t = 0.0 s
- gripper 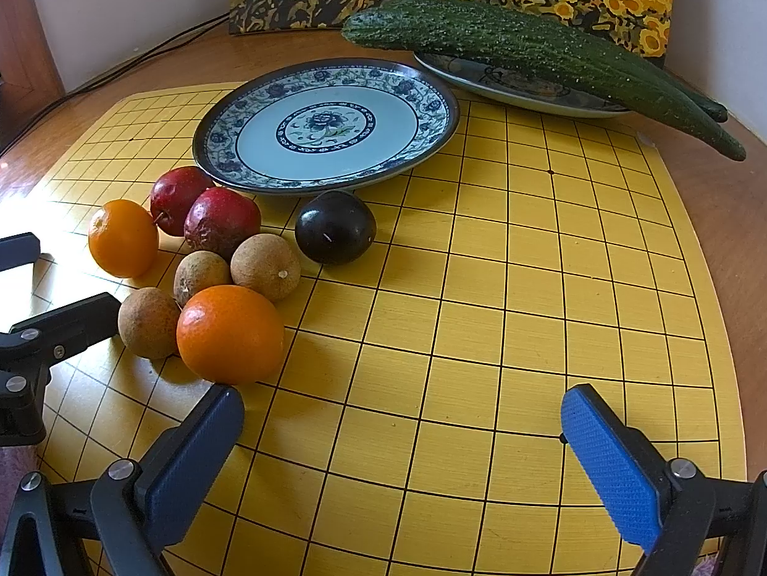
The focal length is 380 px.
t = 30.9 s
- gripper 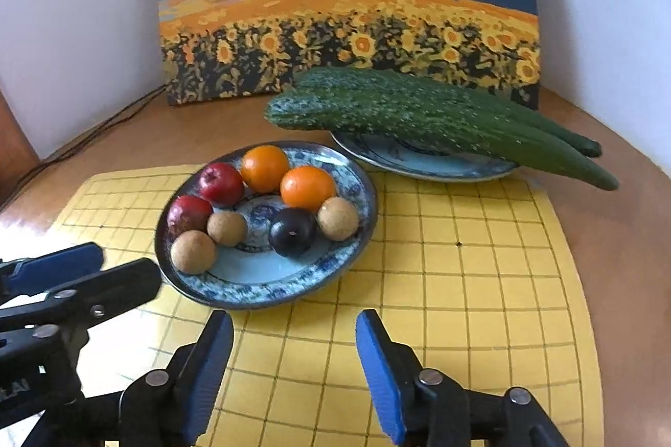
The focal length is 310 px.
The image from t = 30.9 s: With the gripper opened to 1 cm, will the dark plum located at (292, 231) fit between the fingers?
No.
